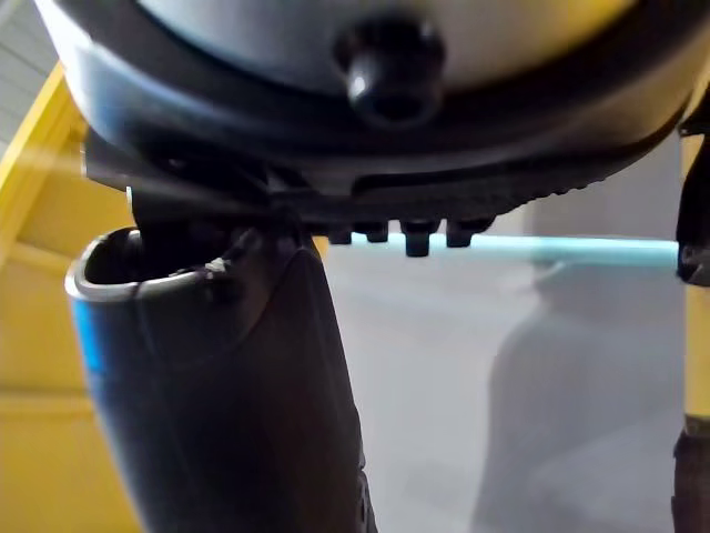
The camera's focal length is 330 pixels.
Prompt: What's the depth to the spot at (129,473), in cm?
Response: 7.6

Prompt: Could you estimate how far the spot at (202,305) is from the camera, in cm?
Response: 6.7

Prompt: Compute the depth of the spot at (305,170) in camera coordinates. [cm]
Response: 6.4

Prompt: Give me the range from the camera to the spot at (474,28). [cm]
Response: 4.7

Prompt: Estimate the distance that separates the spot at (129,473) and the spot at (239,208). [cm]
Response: 6.6

